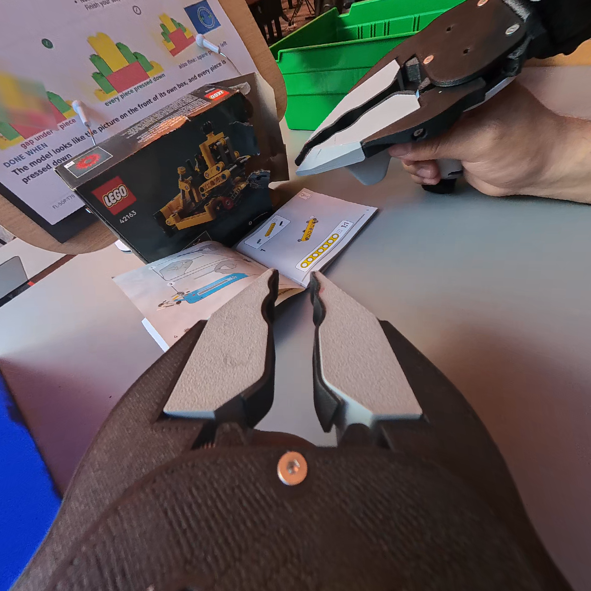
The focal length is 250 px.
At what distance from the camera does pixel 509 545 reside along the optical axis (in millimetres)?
42

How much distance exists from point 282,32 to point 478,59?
527.0 cm

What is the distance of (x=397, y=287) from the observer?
0.204m

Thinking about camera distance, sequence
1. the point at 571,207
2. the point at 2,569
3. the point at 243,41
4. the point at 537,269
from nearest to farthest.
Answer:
the point at 2,569 → the point at 537,269 → the point at 571,207 → the point at 243,41

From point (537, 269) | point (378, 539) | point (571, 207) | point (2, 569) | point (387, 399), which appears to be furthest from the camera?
point (571, 207)

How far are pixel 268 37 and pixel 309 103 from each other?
4.039 meters

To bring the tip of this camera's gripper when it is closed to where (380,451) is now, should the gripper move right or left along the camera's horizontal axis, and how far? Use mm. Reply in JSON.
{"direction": "right", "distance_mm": 18}

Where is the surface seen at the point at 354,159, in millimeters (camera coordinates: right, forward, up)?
(46, 193, 106)

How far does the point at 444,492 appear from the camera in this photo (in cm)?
4.7

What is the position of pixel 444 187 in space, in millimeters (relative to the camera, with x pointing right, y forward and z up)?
(148, 248, 108)

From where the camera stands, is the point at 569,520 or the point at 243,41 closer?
the point at 569,520

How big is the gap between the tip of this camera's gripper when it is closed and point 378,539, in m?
0.125

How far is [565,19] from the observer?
5.28 inches

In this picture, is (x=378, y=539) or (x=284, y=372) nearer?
(x=378, y=539)

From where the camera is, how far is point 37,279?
1.088ft

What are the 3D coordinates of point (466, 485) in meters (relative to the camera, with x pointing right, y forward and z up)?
(0.035, 0.051, -0.039)

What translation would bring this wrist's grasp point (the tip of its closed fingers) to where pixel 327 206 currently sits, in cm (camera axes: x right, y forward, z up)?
(3.6, 12.8, 8.6)

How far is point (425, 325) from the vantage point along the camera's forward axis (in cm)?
18.1

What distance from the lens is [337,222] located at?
26.1cm

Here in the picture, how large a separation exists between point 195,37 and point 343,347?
360 mm

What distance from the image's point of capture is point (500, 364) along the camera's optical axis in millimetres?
156

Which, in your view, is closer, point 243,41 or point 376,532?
point 376,532

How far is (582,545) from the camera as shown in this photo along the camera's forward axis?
0.109 m

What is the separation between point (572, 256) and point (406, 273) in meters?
0.116

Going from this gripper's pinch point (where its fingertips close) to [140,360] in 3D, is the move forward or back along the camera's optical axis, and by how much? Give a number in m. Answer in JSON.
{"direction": "forward", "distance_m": 0.065}

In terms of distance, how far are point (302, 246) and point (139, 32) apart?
0.827 feet

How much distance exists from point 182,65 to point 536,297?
0.382 meters
